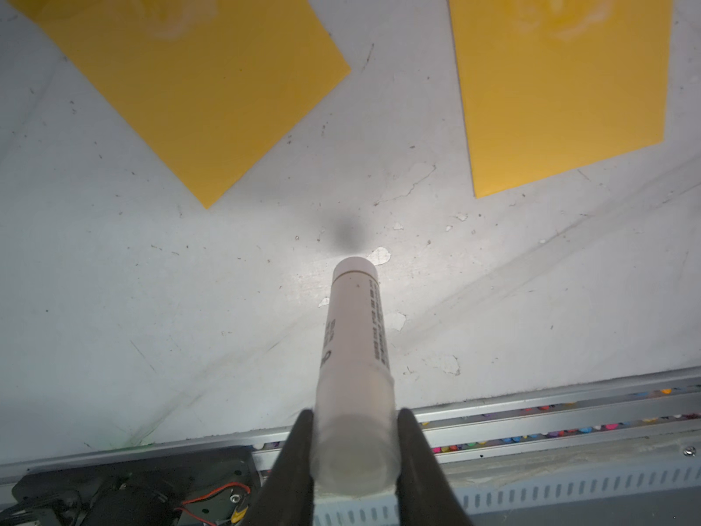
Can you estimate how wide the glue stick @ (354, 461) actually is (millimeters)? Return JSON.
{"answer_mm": 23}

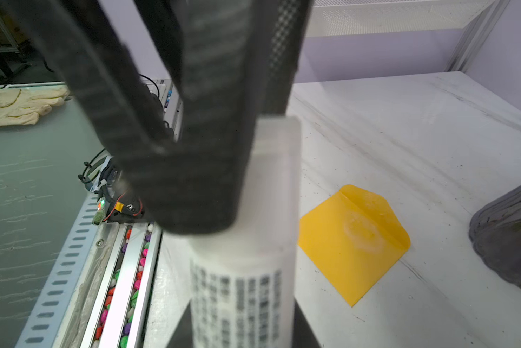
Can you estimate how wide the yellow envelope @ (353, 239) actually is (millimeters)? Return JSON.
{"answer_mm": 123}

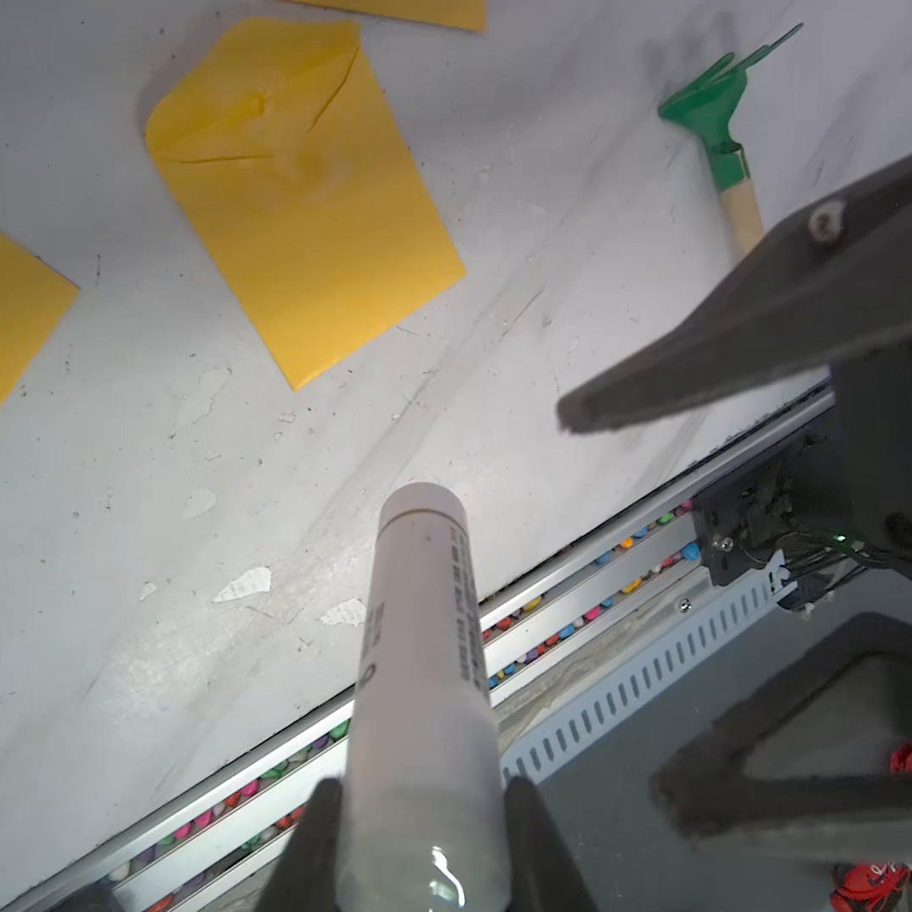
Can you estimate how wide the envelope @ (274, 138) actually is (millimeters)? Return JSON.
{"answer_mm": 109}

